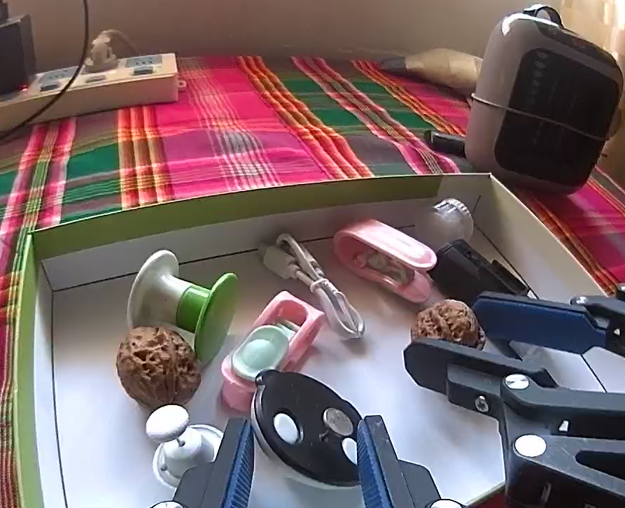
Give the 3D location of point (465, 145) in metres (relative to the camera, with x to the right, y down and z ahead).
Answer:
(0.117, -0.086, 0.312)

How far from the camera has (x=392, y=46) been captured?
0.530 m

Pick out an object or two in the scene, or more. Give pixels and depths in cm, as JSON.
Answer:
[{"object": "tilted black disc", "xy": [304, 446], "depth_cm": 11.2}, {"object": "white knob", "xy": [180, 447], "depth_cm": 10.9}, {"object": "green-and-white spool", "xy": [181, 299], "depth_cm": 14.5}]

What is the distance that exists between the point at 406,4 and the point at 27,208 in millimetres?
503

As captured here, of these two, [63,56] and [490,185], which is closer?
[490,185]

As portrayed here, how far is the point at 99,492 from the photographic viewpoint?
0.364 ft

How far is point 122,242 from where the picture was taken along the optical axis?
17.2cm

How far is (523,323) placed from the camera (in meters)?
0.156

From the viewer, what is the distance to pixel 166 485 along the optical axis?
115 millimetres

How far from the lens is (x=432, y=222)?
0.717ft

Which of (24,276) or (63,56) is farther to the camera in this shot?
(63,56)

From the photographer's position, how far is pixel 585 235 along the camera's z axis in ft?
0.940

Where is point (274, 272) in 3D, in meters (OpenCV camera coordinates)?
(-0.017, 0.008, 0.196)

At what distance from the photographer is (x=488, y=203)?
24.1 centimetres

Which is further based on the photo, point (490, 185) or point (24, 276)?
point (490, 185)

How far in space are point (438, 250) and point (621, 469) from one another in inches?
5.58

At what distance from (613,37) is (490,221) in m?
0.368

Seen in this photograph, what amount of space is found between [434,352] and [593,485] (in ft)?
0.251
